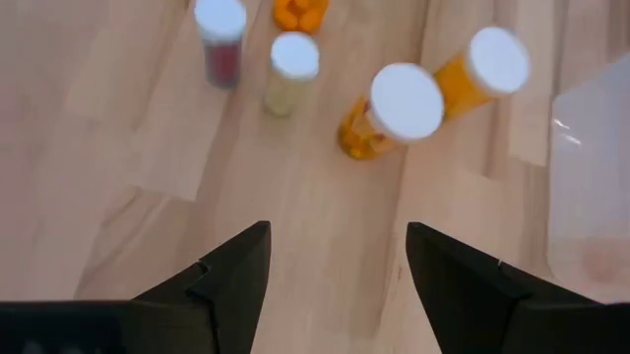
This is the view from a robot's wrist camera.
Operator: From the camera, how far is pixel [175, 101]?
Robot: 21.1 cm
Operator: What is the depth value of pixel [356, 167]?
Robot: 23.6 cm
Operator: What's the distance to pixel [455, 44] from the camera position?
Robot: 28.0 cm
Operator: Check which of pixel [218, 206] and pixel [625, 36] is farther from the camera.
Robot: pixel [625, 36]
Operator: Quick one: depth of pixel [555, 270]?
Robot: 26.3 cm
Operator: At what distance from the camera does pixel [622, 135] appear?
Robot: 23.4 cm
Operator: How far is pixel [356, 167] to pixel [175, 101]?
Robot: 13.3 cm
